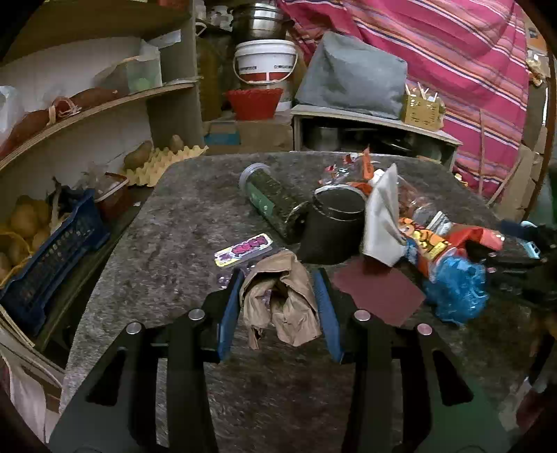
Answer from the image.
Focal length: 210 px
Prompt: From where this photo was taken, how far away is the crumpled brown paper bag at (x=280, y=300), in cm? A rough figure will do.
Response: 11 cm.

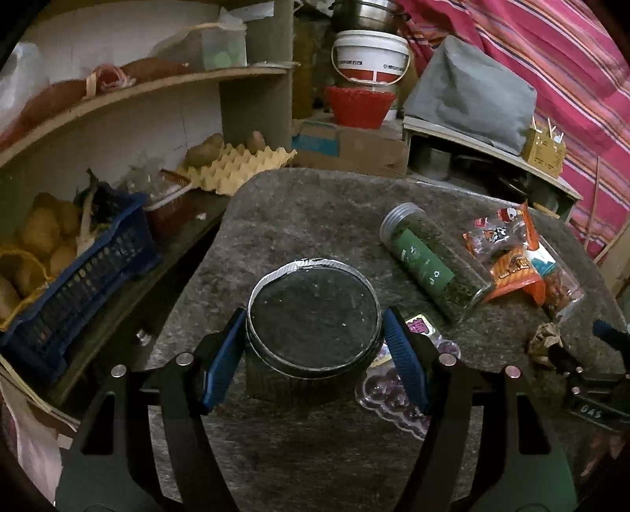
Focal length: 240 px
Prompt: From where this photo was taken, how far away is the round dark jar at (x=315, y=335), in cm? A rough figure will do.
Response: 9 cm.

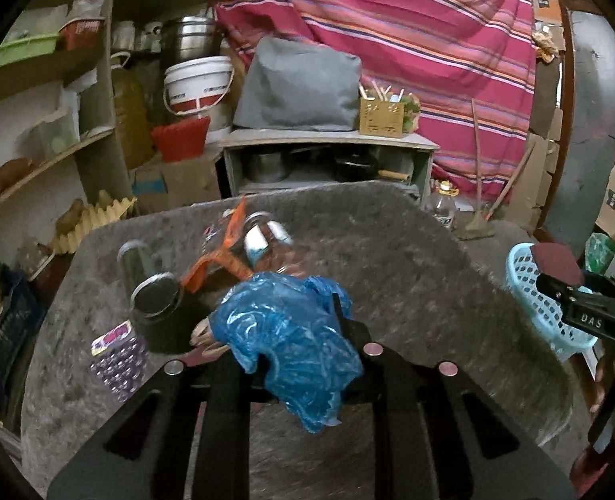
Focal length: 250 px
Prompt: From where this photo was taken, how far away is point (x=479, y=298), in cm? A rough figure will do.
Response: 26 cm.

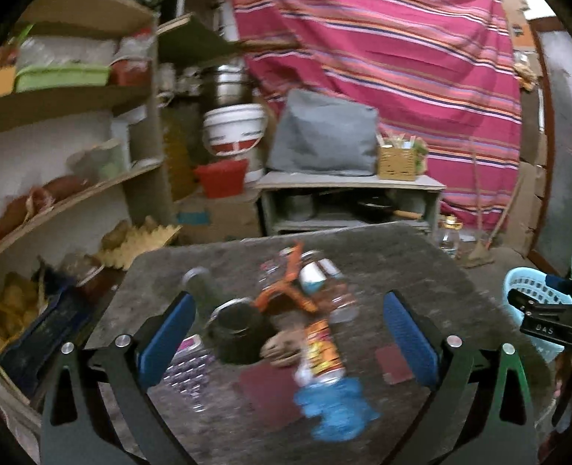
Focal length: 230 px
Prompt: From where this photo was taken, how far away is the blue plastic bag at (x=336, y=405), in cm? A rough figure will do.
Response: 13 cm.

